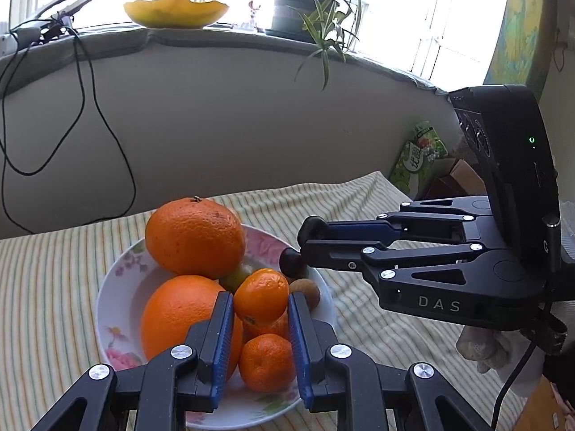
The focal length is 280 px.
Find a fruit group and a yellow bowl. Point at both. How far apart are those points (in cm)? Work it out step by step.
Fruit group: pixel (195, 235), depth ≈ 17.2 cm
Yellow bowl: pixel (173, 11), depth ≈ 29.4 cm
Gap across the image ≈ 33.5 cm
Depth gap = 29.4 − 17.2 = 12.2 cm
Straight-line distance = √(gap across the image² + depth gap²) = √(33.5² + 12.2²) = 35.7 cm
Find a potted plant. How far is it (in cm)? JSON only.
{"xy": [312, 9], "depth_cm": 34.4}
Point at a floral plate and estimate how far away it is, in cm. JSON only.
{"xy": [136, 275], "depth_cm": 20.3}
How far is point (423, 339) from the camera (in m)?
0.22
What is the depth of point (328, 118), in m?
0.56
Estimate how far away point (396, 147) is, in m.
0.73
